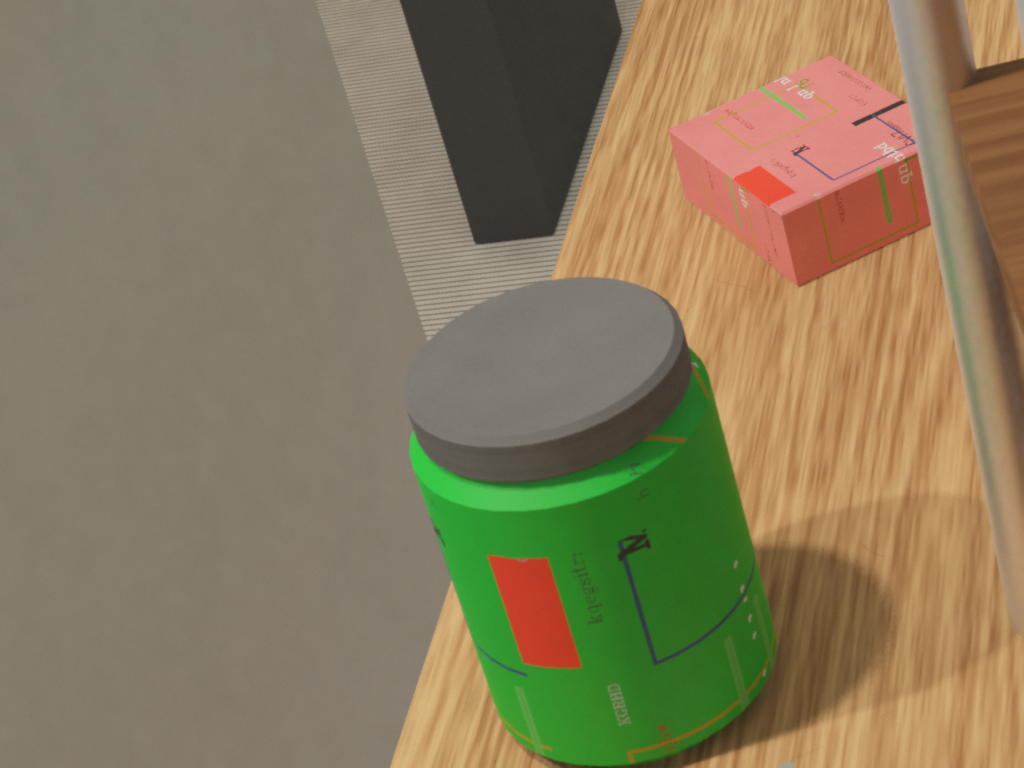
How far is the jar seen at (590, 520) from where the picture was taken? A rough figure will do. Use a full sentence. -> Measured from the camera, the jar seen at (590, 520) is 65 cm away.
Please tell me the depth of the box seen at (807, 169) as seen from the camera. A rough figure will do. Use a full sentence. -> The box seen at (807, 169) sits 89 cm from the camera.
How much distance separates the camera from pixel (549, 648)? A rough figure will do. Use a full sentence. -> Pixel (549, 648) has a depth from the camera of 68 cm.
Estimate how far from the lens pixel (449, 284) is. A rough figure will do. Use a full sentence. -> The distance from the camera to pixel (449, 284) is 280 cm.
